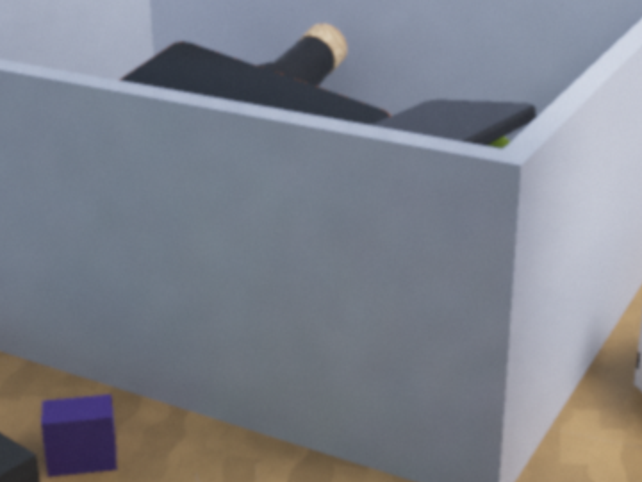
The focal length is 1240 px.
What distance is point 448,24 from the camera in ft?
2.643

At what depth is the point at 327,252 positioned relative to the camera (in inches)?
22.09

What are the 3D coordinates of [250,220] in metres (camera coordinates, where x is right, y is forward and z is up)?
(-0.033, 0.575, 0.010)

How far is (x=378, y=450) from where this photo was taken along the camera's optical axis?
59.3cm

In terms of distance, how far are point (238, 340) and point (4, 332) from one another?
15.9cm

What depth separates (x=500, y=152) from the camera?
20.06 inches

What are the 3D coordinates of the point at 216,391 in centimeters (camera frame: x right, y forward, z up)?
(-5.3, 63.0, -7.6)

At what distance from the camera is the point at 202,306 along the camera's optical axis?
611 mm

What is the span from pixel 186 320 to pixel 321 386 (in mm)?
78

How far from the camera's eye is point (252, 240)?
0.579 metres

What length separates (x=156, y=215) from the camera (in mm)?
602

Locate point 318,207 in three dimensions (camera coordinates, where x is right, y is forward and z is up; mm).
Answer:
(-1, 554, 15)

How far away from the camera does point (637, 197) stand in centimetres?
70.4

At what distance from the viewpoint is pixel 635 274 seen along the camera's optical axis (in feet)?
2.439
